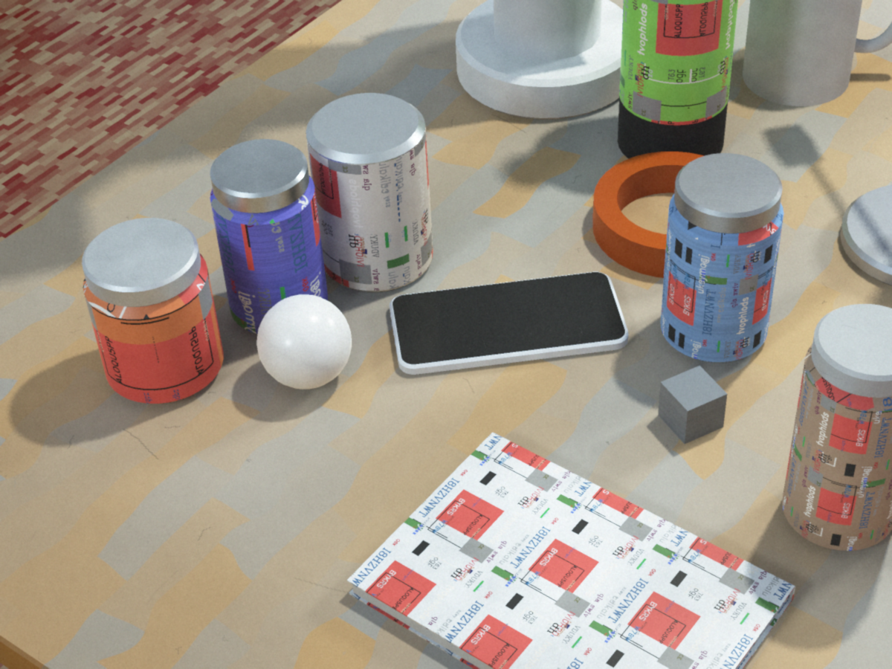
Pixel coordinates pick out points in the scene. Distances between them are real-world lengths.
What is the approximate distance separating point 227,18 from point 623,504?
7.687 ft

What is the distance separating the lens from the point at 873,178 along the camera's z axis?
1069mm

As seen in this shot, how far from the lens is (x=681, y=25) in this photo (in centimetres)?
100.4

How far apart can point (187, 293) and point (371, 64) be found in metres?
0.375

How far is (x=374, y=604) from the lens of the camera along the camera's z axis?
814mm

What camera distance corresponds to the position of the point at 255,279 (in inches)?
36.81

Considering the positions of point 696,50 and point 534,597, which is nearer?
point 534,597

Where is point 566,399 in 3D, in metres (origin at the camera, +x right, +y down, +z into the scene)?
(0.072, 0.039, 0.922)

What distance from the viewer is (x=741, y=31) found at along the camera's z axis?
121.5 centimetres

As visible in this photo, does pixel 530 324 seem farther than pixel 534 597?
Yes

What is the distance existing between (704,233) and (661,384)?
9.1cm

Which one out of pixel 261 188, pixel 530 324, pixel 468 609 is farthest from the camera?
pixel 530 324

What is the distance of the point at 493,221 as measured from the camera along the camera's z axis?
3.449ft

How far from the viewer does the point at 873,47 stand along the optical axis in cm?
113.9

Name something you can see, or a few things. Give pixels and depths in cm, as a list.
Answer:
- ball [304, 341]: 89.9 cm
- phone [507, 322]: 96.2 cm

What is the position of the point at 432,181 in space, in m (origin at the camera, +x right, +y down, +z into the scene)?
(-0.010, -0.108, 1.087)

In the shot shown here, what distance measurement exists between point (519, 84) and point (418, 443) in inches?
13.14

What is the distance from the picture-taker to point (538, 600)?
31.44 inches
